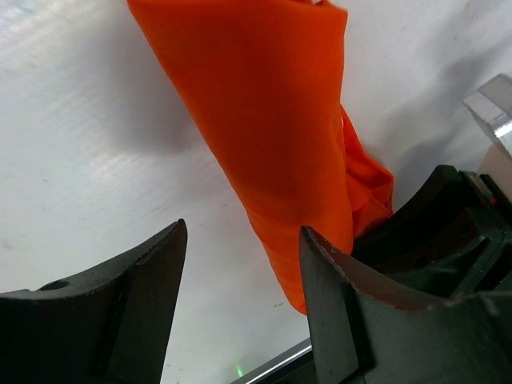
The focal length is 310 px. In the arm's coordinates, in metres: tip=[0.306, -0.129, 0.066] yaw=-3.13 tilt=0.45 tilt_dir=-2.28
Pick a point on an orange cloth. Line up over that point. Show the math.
Orange cloth: at (253, 67)
Where the gripper would land: (218, 176)
Gap right in the picture: about 0.009 m
Gap up in the picture: about 0.071 m
Picture right, in the arm's axes = (cos(yaw), sin(yaw)) = (cos(-3.13), sin(-3.13)) = (-1.000, -0.012)
Picture up, in the arm's axes = (-sin(yaw), cos(yaw)) = (0.012, -1.000)
Move = gap right * picture right + gap up * picture up = 0.009 * (-1.000, -0.012) + 0.071 * (0.012, -1.000) = (-0.008, -0.071) m
New position = tip + move = (0.306, -0.129) + (-0.008, -0.071) = (0.298, -0.200) m
Length of the move = sqrt((-0.008)^2 + (-0.071)^2) = 0.071 m
Already lined up (within 0.02 m)? 0.071 >= 0.02, so no
